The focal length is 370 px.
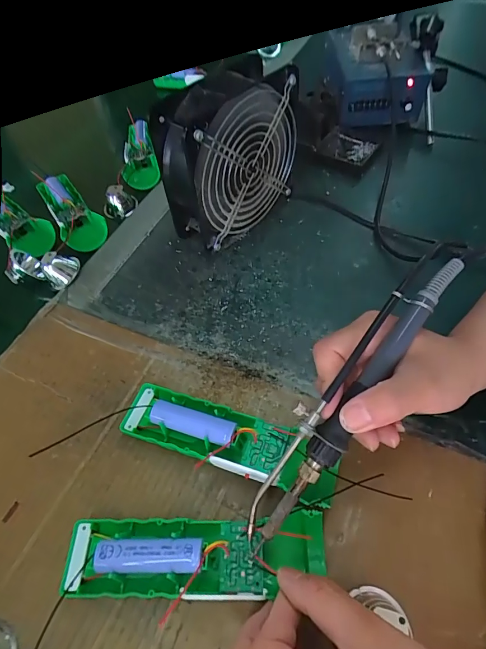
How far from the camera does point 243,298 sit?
373 mm

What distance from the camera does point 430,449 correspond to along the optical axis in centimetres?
27.9

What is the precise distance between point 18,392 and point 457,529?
34.3 cm

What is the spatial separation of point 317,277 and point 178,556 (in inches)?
10.67

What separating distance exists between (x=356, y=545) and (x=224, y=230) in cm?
29.1

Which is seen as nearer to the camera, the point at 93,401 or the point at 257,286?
the point at 93,401

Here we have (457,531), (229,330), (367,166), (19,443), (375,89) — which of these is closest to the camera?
(457,531)

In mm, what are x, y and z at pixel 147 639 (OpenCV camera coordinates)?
(-57, 187, 222)

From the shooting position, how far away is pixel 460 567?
0.236 metres

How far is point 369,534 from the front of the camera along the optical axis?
0.248 m

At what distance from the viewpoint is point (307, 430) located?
0.216 m

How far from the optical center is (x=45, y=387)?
1.029 feet

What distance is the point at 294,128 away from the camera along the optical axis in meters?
0.347

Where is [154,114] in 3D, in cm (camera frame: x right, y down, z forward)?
(-6.9, -16.4, 29.1)

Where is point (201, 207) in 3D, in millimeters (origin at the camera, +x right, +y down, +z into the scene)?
(-37, -104, 332)

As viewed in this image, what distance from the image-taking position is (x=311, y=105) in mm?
398

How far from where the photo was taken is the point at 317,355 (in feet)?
0.774

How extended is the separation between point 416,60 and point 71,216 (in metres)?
0.404

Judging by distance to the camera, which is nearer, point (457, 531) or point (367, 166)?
point (457, 531)

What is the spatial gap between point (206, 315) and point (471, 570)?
0.273 meters

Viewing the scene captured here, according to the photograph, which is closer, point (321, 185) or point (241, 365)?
point (241, 365)

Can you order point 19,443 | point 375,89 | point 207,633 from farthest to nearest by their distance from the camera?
1. point 375,89
2. point 19,443
3. point 207,633

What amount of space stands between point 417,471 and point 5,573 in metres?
0.288
